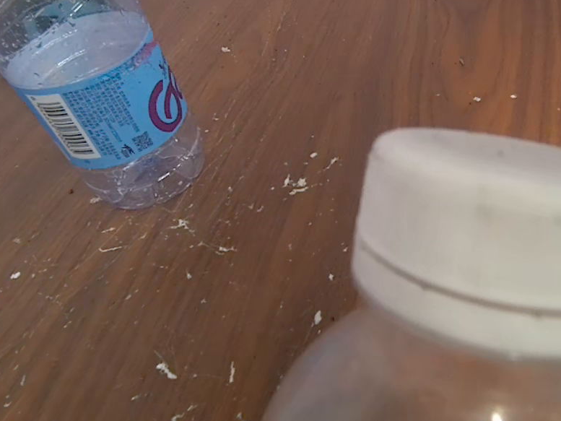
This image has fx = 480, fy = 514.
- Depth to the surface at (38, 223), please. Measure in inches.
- Roughly 13.6 in.
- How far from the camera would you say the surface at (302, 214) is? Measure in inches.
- The surface at (302, 214) sits about 11.3 in away.
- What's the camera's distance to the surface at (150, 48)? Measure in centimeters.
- Estimated at 28.2 cm.
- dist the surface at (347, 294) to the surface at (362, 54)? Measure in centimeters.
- Best guess: 21.4 cm.
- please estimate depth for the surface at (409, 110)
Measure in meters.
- Its depth is about 0.321 m.
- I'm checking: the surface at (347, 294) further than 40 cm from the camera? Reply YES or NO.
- NO
